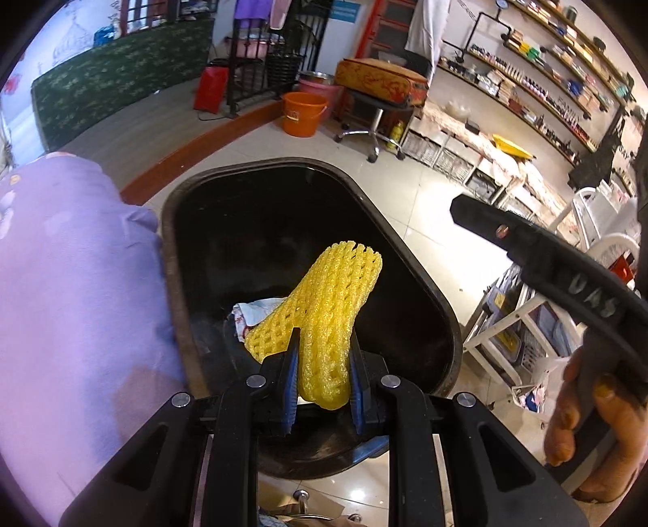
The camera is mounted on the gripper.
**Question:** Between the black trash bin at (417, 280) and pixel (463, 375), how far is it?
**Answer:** Best guess: 0.78 m.

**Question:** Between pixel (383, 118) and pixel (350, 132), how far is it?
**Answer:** Best guess: 0.29 m.

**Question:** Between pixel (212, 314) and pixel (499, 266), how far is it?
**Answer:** Best guess: 1.40 m.

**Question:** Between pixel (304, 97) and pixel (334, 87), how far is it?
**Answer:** Best guess: 0.24 m.

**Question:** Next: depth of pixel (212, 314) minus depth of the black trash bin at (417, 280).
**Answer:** Looks like 0.15 m.

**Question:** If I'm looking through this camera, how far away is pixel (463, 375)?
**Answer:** Estimated at 0.75 m.

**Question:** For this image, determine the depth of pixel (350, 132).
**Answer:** About 1.46 m.

